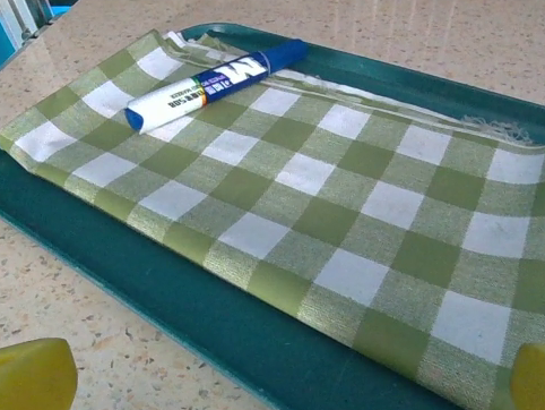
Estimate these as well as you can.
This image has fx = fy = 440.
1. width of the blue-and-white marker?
0.7 inches or so.
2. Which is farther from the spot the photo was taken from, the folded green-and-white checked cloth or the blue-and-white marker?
The more distant is the blue-and-white marker.
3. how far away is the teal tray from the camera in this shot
I'd say 6.4 inches.
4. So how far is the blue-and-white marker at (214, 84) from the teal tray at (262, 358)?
About 6.8 inches apart.
